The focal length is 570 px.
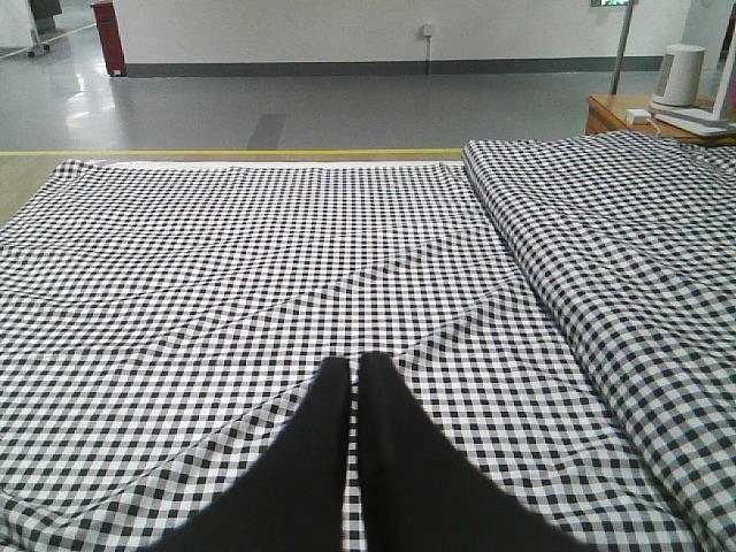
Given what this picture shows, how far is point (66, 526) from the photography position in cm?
55.9

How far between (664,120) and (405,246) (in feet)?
3.649

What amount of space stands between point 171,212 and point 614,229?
2.886 feet

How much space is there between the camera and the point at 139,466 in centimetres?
64.1

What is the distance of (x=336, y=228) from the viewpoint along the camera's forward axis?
115.4cm

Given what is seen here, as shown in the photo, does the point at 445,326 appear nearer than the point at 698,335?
No

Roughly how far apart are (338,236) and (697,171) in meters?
0.721

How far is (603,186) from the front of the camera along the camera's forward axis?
1.120 metres

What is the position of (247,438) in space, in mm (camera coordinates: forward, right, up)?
(671, -127, -218)

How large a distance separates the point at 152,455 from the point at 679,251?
0.804 metres

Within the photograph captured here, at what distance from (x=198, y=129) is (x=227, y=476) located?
3134 millimetres

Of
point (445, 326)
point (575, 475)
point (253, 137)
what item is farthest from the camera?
point (253, 137)

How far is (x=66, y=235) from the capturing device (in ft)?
3.757

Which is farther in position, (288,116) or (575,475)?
(288,116)

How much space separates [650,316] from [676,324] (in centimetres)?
3.1

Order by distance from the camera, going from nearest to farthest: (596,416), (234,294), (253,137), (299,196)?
(596,416), (234,294), (299,196), (253,137)

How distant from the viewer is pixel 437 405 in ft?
2.370

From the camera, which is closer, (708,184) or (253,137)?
(708,184)

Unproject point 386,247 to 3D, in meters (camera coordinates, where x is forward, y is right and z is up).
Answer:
(1.080, 0.059, 0.011)

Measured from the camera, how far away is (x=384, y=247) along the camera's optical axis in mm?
1080

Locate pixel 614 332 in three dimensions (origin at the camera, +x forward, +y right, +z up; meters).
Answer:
(0.720, 0.325, -0.100)

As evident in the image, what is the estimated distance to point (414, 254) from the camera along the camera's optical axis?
1.049 m

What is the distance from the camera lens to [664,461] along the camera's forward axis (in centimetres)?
58.5
